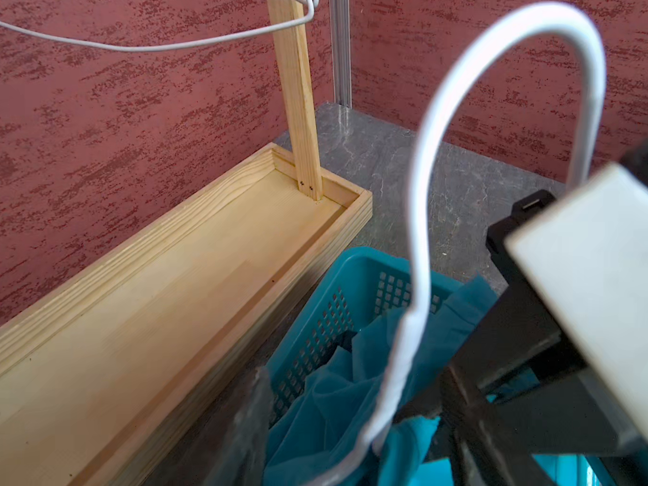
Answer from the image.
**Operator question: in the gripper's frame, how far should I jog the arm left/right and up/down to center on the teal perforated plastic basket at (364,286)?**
right: 1.0 centimetres, down: 17.5 centimetres

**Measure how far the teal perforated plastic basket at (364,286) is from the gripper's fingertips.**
~29.7 centimetres

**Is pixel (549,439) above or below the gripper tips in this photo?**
below

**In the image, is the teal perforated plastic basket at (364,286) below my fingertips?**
no

